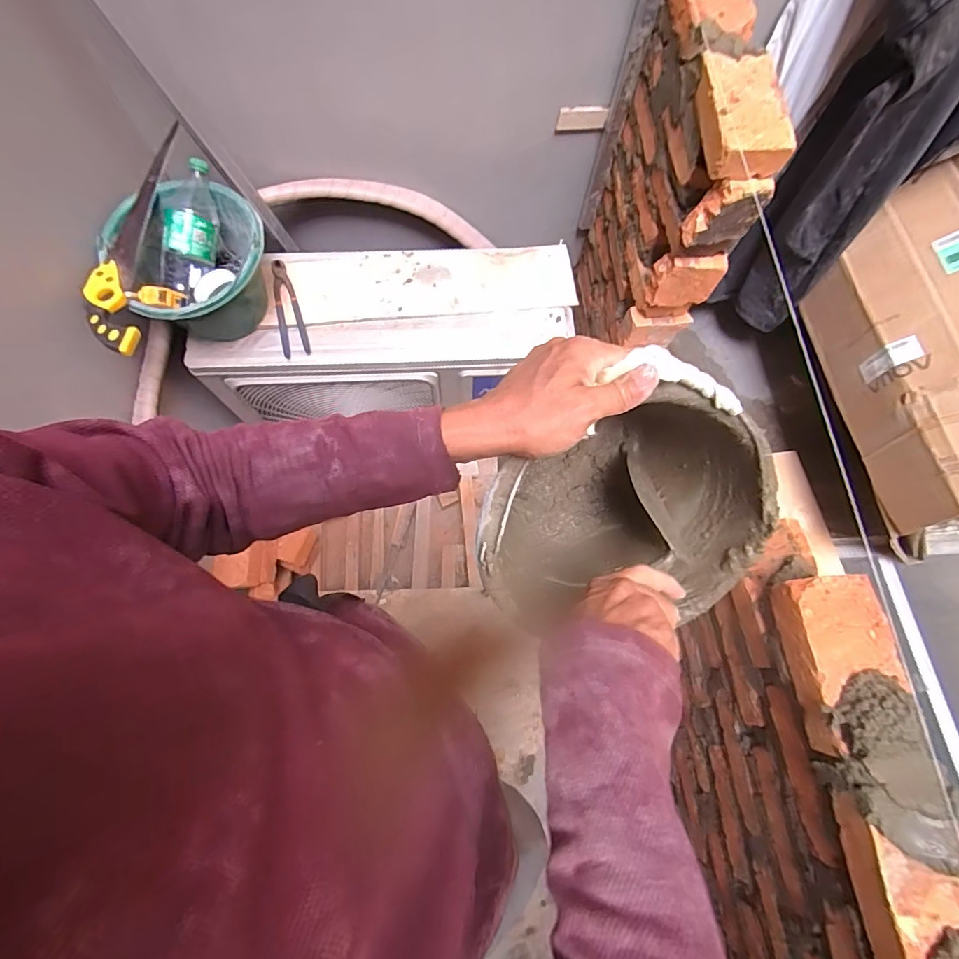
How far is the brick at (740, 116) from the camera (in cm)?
67.4
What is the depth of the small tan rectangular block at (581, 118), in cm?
102.5
